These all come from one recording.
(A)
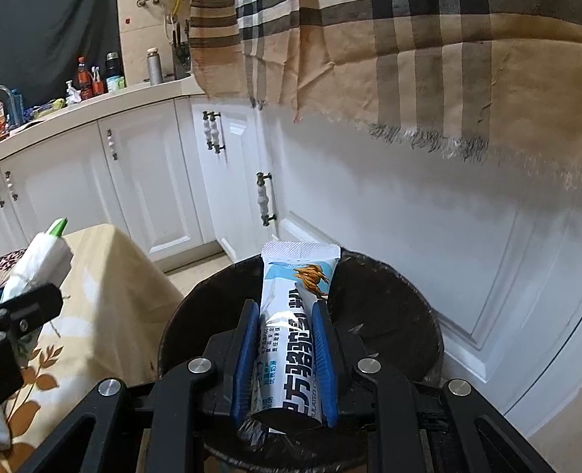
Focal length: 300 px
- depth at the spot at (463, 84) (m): 0.164
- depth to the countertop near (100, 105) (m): 0.796
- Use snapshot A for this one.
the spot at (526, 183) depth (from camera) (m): 0.182
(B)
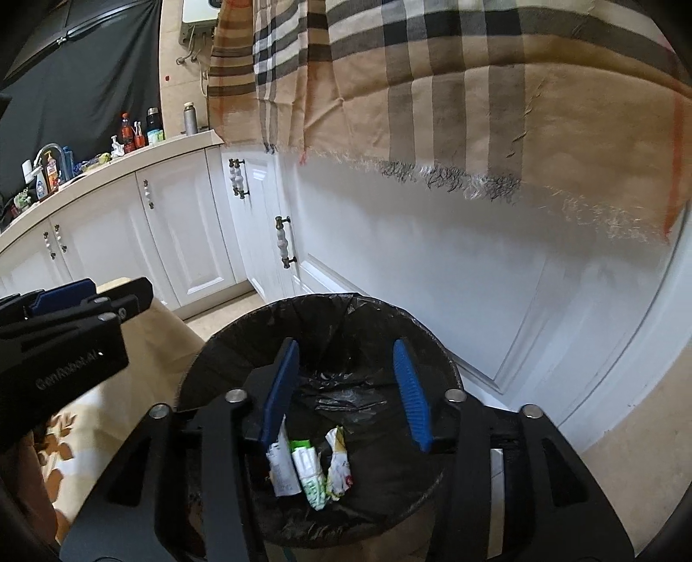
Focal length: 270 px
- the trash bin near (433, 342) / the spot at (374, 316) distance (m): 0.080
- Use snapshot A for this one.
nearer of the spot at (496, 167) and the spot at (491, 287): spot at (496, 167)
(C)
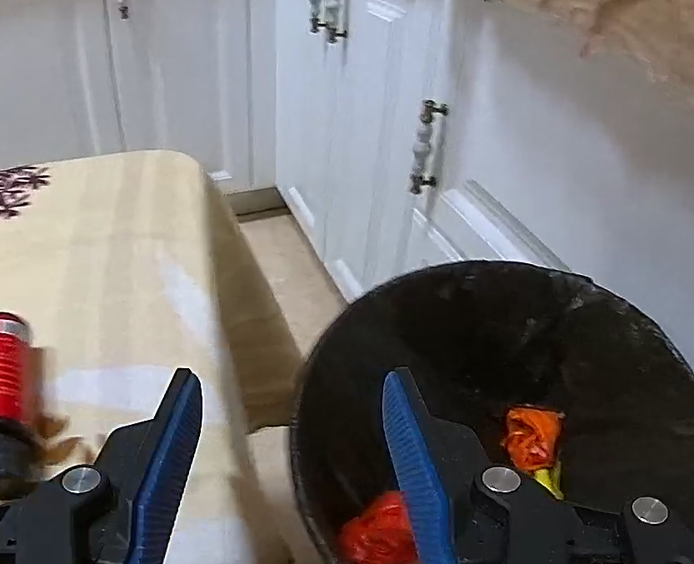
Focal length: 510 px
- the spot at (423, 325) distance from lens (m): 0.361
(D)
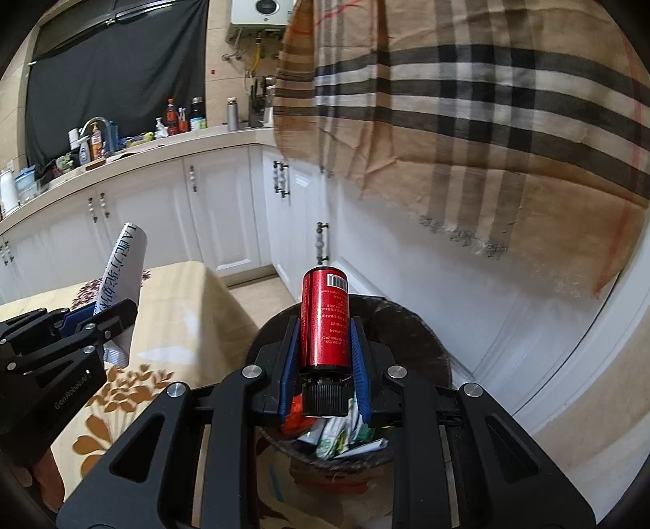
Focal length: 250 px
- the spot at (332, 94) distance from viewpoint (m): 0.356
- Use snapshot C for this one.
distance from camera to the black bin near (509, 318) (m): 0.378
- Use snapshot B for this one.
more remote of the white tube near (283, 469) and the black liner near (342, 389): black liner
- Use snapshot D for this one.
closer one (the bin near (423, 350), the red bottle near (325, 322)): red bottle
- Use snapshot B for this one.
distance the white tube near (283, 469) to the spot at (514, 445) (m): 0.260
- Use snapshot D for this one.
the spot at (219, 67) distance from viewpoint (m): 1.096
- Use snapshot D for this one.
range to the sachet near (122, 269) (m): 0.133
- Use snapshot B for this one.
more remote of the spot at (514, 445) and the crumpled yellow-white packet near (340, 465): crumpled yellow-white packet near (340, 465)
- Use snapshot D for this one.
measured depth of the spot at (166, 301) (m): 0.276
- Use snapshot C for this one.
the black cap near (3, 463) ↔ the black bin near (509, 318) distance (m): 0.341
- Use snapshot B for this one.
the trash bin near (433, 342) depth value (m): 0.254
